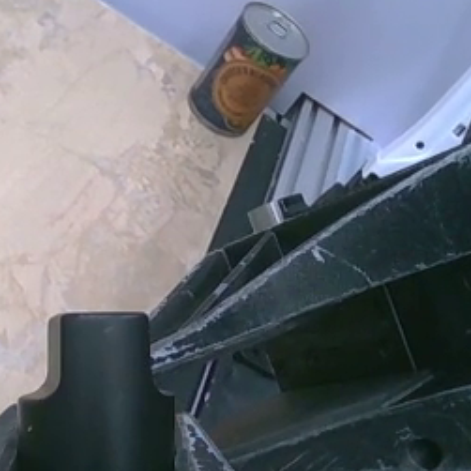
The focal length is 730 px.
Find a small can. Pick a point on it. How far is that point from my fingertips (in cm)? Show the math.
Where the fingertips would meet: at (100, 421), depth ~ 14.8 cm
Small can: at (265, 45), depth ~ 66.4 cm
Ahead = object depth - fingertip depth = 66.4 - 14.8 = 51.6 cm
Right of the fingertips ~ 12.1 cm
Down from the fingertips ~ -25.6 cm
Total distance = sqrt(ahead**2 + right**2 + down**2) = sqrt(51.6**2 + 12.1**2 + (-25.6)**2) = 58.9 cm
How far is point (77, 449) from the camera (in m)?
0.107
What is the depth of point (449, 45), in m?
0.745
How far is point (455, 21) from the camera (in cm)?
72.5
